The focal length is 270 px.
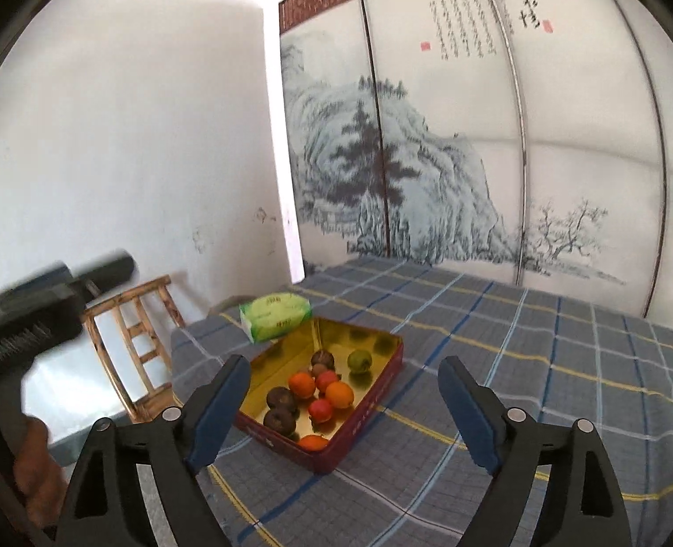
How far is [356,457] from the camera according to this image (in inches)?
10.08

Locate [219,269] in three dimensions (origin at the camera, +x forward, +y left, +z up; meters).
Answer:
(1.141, 0.523, 0.022)

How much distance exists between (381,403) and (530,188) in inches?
29.15

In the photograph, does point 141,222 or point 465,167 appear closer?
point 465,167

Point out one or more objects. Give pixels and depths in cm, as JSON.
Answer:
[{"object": "grey checked cloth", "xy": [496, 381], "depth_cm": 33.4}, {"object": "wooden chair", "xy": [134, 337], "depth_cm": 77.7}, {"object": "folding screen", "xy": [430, 160], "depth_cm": 81.3}, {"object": "green tissue pack", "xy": [276, 316], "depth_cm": 50.9}, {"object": "white wall", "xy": [143, 138], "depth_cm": 76.8}]

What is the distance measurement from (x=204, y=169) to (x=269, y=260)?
55.4 centimetres

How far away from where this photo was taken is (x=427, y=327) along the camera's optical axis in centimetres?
50.5

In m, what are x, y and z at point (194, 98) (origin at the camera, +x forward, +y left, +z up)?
(0.867, 0.605, 0.750)

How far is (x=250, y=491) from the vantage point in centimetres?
20.9

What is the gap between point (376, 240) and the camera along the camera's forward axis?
105.4 centimetres

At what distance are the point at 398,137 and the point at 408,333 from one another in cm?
69.3

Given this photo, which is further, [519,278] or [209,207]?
[209,207]

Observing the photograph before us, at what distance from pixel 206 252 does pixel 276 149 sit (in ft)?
1.952

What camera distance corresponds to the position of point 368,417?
30.2cm

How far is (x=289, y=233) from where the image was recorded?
1361 millimetres

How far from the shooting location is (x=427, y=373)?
1.252ft

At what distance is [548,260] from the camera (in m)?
0.646

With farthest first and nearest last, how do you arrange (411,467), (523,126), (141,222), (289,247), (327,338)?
1. (289,247)
2. (141,222)
3. (523,126)
4. (327,338)
5. (411,467)
